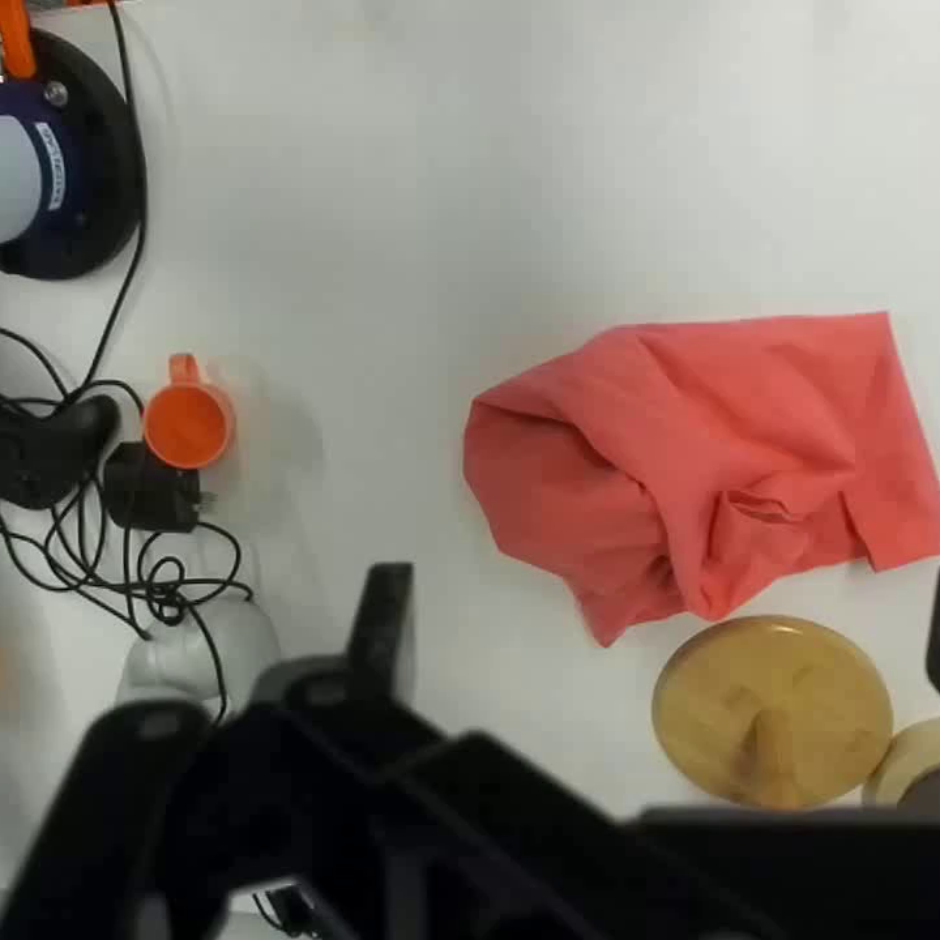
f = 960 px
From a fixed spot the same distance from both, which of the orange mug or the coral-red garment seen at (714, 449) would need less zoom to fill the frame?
The coral-red garment.
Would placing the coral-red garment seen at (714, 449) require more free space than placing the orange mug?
Yes.
